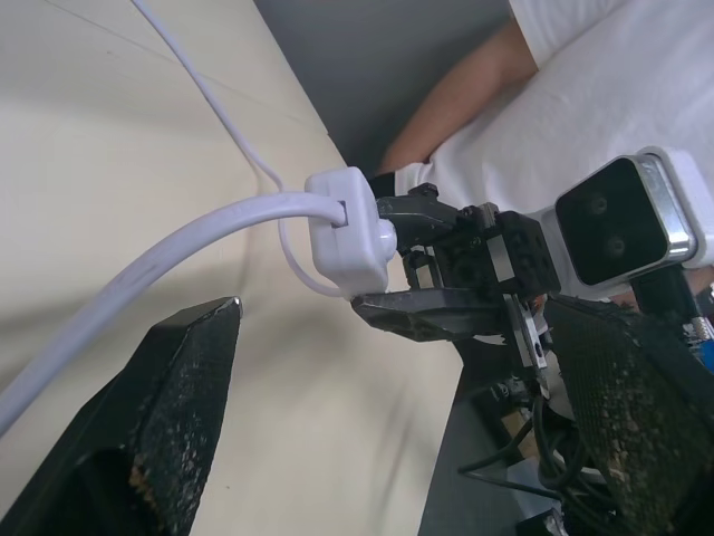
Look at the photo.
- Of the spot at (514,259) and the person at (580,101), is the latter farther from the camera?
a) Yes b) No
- a
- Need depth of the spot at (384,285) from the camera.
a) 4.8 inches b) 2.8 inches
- a
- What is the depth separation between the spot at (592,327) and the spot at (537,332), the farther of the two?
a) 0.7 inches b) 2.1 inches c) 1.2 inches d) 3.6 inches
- d
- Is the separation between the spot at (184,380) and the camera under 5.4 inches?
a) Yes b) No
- a
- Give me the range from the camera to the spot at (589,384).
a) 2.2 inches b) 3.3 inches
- b
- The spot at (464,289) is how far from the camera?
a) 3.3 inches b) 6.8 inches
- b
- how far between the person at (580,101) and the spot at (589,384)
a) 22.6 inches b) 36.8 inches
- a
